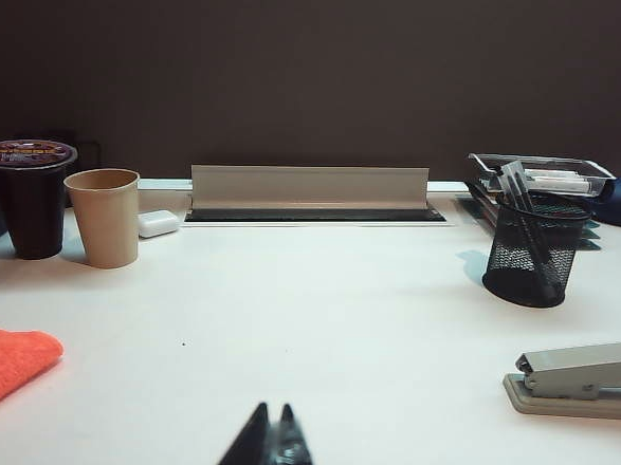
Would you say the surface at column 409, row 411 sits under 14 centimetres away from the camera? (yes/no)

no

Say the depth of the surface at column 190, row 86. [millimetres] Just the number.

707

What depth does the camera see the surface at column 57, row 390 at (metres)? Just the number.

0.358

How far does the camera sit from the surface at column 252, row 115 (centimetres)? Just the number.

73.2

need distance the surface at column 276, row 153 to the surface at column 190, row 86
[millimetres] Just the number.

160

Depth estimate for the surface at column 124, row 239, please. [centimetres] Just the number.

52.6

